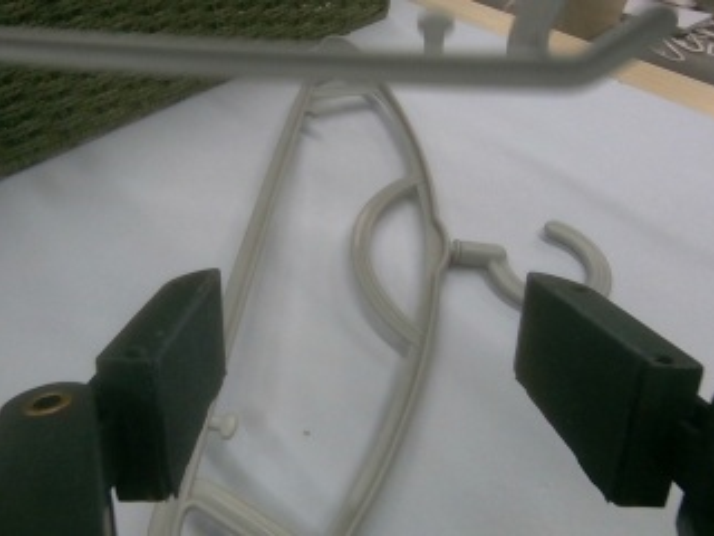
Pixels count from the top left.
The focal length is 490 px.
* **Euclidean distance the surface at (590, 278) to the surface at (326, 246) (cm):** 13.8
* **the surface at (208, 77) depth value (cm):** 36.6
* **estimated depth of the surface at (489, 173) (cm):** 31.3
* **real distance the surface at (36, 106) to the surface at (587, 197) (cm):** 34.6
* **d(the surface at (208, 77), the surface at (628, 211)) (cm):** 30.4
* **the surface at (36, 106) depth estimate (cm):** 29.3
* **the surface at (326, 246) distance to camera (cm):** 26.8
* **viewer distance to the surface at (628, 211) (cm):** 29.2
